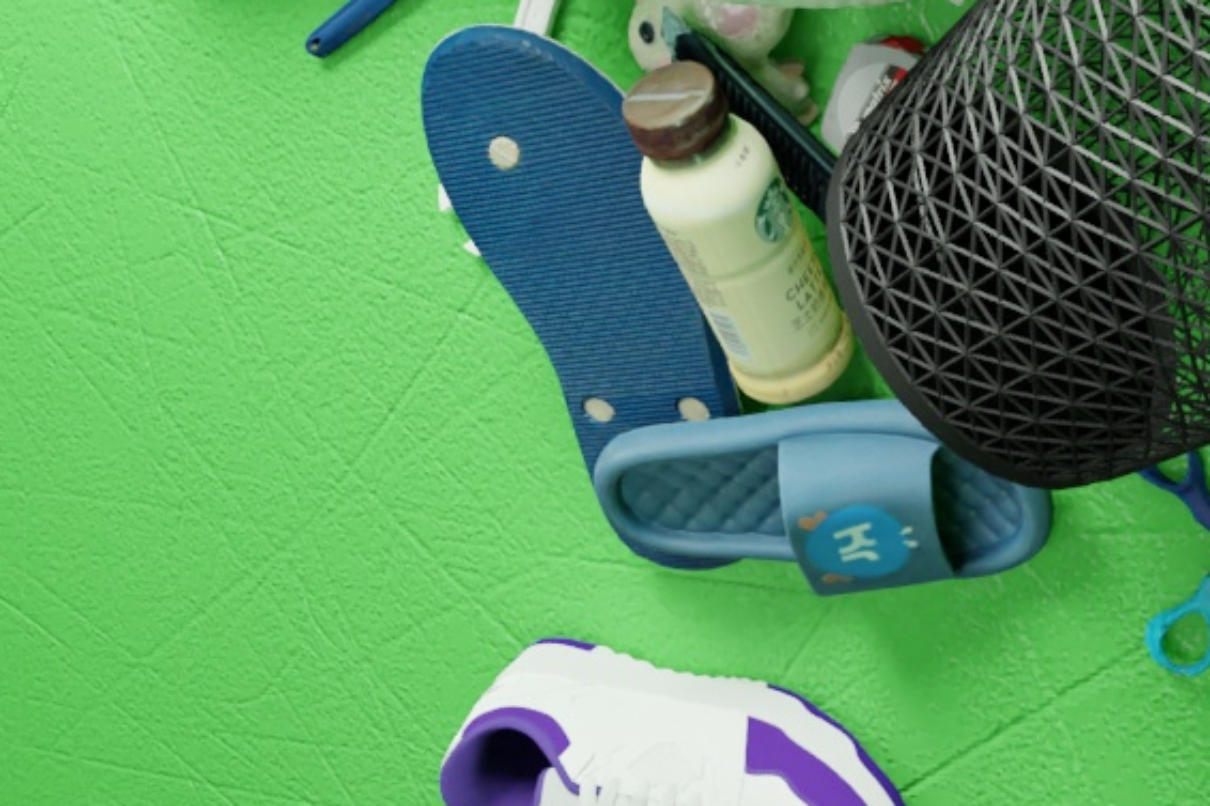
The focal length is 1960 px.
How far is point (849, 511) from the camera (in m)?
0.83
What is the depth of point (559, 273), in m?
0.88
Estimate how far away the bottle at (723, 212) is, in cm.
82.2
